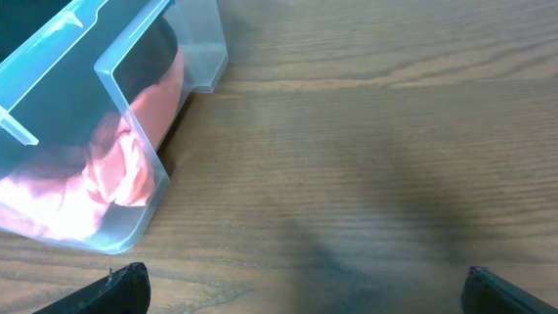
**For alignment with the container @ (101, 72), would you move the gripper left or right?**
To grasp the container, the jaws have to slide left.

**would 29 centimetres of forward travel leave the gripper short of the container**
no

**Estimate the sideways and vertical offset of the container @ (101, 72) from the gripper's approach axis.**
The alignment correction needed for the container @ (101, 72) in the end effector's frame is 11.9 centimetres to the left and 4.9 centimetres up.

